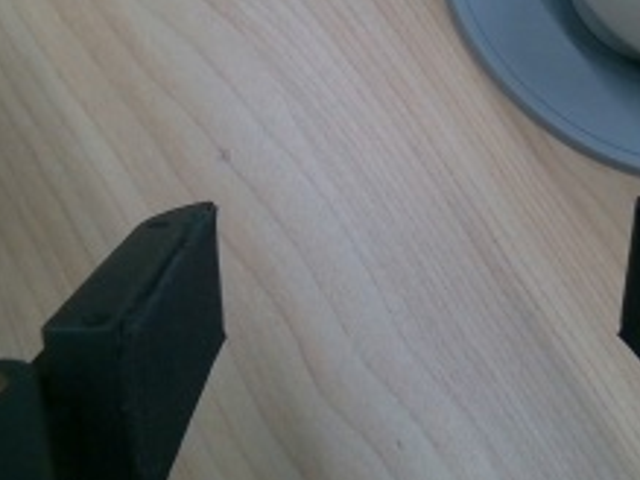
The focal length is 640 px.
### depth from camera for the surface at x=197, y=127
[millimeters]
The camera is 186 mm from the surface at x=197, y=127.

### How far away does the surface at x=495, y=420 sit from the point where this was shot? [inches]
I'd say 6.9 in.

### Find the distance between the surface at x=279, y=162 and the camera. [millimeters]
Somewhere near 187 mm.

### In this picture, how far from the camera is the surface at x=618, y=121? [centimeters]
Somewhere near 22.0 cm.

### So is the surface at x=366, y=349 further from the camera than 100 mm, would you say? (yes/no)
yes

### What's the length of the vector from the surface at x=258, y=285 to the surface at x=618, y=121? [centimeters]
I get 14.3 cm.

